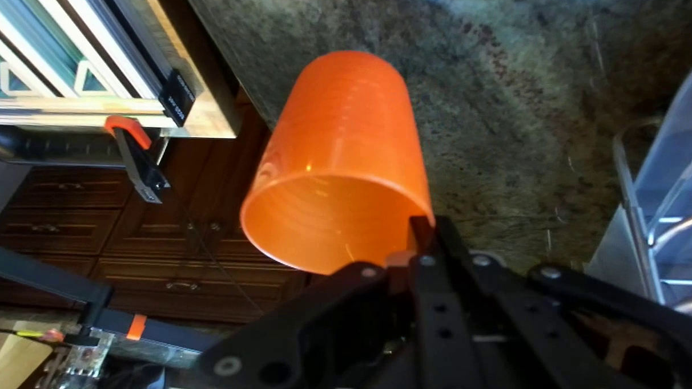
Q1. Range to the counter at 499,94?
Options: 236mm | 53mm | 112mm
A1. 236mm

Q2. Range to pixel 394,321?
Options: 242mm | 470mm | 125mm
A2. 125mm

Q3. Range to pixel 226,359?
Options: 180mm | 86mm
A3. 86mm

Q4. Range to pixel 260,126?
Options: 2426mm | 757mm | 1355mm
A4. 1355mm

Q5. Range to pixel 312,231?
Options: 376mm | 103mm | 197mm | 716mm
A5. 197mm

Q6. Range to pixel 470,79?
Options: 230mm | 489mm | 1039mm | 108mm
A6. 230mm

